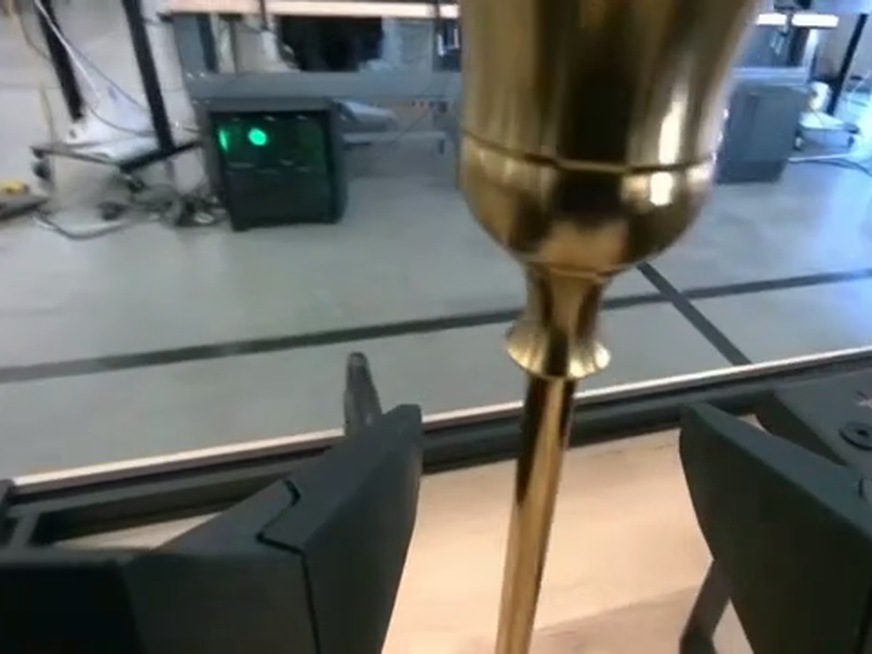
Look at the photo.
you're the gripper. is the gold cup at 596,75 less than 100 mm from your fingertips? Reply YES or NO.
YES
